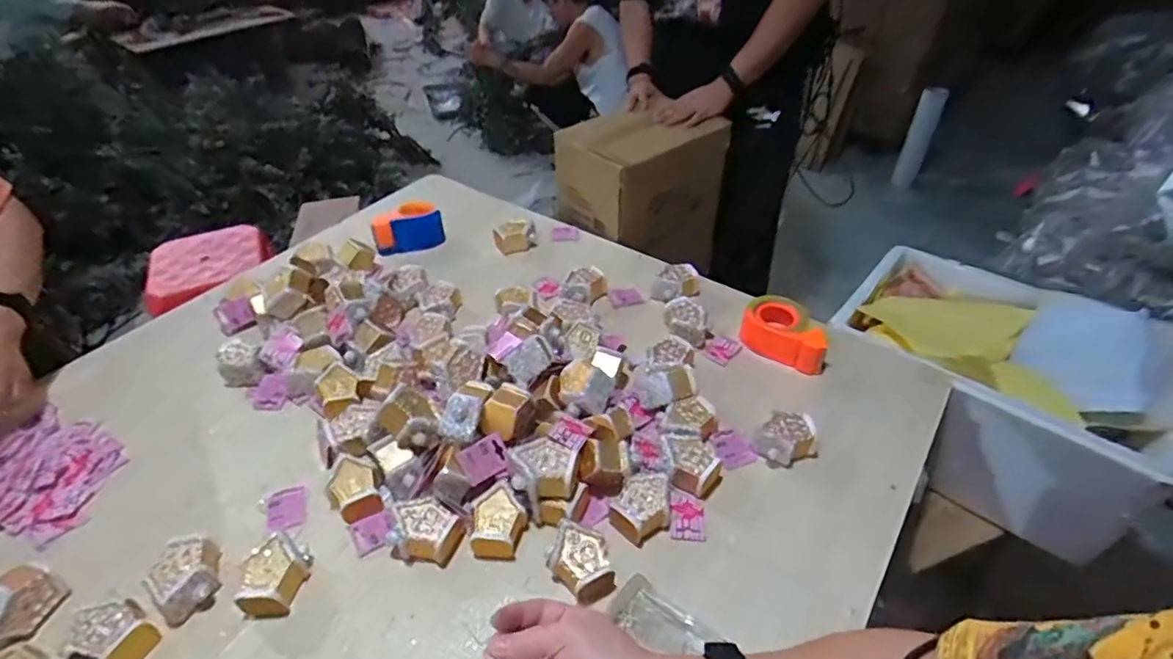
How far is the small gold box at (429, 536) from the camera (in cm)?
71.6
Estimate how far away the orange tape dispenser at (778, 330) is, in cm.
96.4
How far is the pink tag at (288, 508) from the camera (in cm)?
76.0
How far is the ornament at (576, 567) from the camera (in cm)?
68.5
